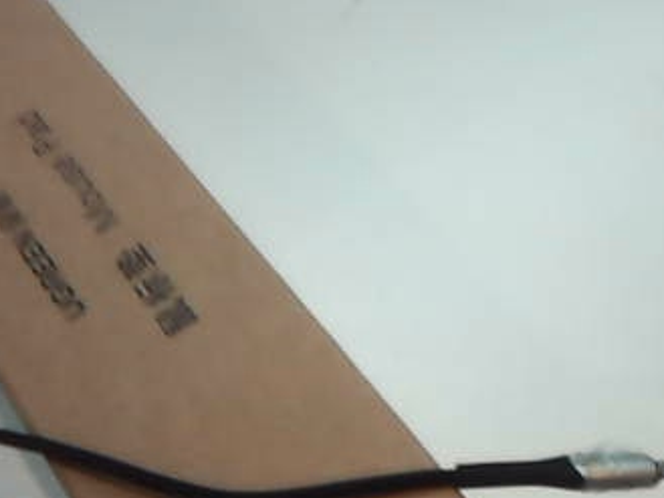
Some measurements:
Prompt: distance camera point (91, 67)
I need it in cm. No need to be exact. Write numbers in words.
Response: twenty-seven centimetres

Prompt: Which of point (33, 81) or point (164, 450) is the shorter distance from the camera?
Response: point (164, 450)

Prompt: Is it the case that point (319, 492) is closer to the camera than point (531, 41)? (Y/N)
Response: Y

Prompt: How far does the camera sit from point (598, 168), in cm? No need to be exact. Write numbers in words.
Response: thirty-one centimetres

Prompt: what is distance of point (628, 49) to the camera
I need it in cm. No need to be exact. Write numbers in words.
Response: thirty-four centimetres

